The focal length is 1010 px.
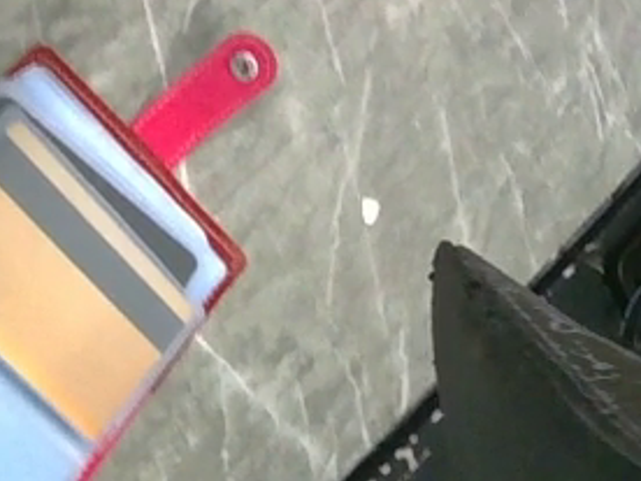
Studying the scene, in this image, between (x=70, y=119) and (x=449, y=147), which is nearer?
(x=70, y=119)

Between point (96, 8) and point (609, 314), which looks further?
point (609, 314)

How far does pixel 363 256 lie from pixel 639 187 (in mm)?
180

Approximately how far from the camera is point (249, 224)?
0.358 meters

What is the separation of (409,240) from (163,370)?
4.82 inches

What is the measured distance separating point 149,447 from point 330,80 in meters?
0.151

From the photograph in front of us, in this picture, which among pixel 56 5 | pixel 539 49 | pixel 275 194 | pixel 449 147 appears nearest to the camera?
pixel 56 5

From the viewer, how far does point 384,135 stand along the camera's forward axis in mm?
398

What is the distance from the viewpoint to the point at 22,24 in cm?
30.8

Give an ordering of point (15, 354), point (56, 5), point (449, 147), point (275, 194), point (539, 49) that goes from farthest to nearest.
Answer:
point (539, 49), point (449, 147), point (275, 194), point (56, 5), point (15, 354)

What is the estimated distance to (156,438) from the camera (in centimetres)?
33.3

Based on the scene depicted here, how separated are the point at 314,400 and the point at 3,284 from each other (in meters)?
0.129

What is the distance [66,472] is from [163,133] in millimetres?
112

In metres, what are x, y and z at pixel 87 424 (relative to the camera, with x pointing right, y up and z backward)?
(-0.071, -0.055, -0.306)

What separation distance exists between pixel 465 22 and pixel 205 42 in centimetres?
13.2

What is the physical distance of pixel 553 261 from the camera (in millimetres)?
469

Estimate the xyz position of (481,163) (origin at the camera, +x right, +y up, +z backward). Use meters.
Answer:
(0.067, 0.033, -0.430)

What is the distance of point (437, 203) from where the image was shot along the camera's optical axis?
0.413 m

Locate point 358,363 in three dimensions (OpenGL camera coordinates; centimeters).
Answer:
(1.3, -4.5, -38.5)

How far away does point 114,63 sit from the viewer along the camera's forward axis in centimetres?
32.8

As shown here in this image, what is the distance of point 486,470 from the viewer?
0.121m

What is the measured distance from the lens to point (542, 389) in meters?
0.099
